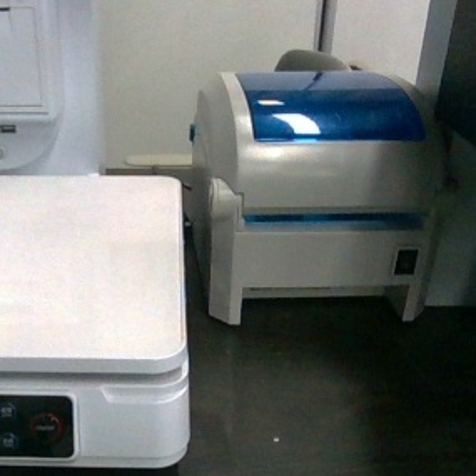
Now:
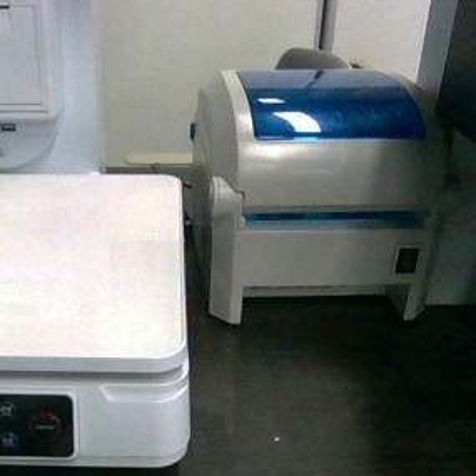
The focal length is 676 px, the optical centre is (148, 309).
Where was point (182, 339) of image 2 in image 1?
[182, 340]
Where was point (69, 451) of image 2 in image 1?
[69, 452]
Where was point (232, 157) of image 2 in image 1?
[232, 159]
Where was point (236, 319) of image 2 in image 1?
[235, 321]
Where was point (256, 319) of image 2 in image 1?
[255, 321]
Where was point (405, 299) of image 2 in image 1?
[403, 301]
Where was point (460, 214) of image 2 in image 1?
[458, 216]
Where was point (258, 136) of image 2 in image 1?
[257, 137]
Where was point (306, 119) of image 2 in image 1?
[305, 121]
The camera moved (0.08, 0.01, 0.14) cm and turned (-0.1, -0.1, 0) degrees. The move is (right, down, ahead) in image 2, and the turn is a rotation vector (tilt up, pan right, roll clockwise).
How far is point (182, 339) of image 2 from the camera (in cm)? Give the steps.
Same point in image 1: (182, 340)
Lens distortion: small
Corrected for the turn = (182, 340) rotated by (0.1, 0.1, 0) degrees = (183, 339)
Parallax in x = 183 - 182 = 1 px, too small to triangulate
Estimated depth ≈ 36.9 cm
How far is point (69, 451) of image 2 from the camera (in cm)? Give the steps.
Same point in image 1: (69, 452)
Lens distortion: small
Corrected for the turn = (69, 452) rotated by (0.1, 0.1, 0) degrees = (70, 451)
Parallax in x = 70 - 69 = 1 px, too small to triangulate
Estimated depth ≈ 37.0 cm
